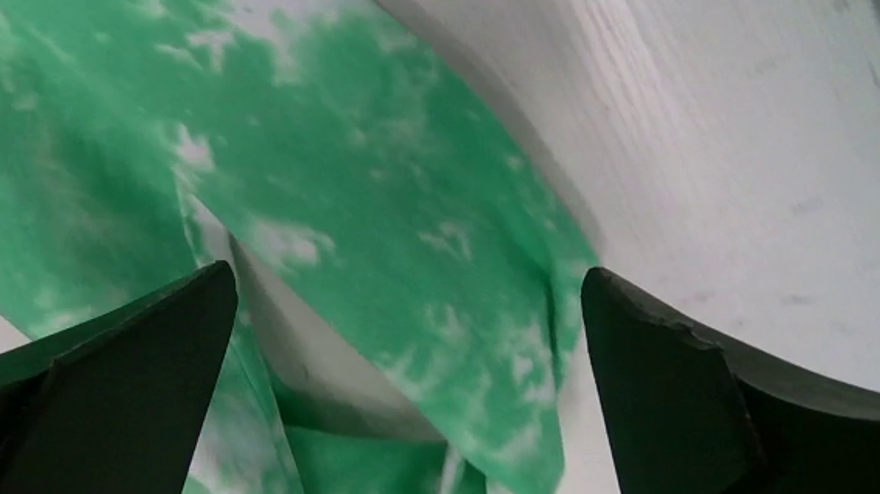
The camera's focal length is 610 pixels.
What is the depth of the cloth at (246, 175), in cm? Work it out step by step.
Physical size ≈ 15.9 cm
Edge pixels: (74, 323), (411, 36)
Apparent size = √((411 - 74)² + (323 - 36)²) = 443 px
Depth = focal length × physical size / apparent size = 610 × 15.9 / 443 = 21.9 cm
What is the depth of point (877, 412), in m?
0.065
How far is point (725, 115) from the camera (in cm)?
23.6
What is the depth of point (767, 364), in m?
0.089
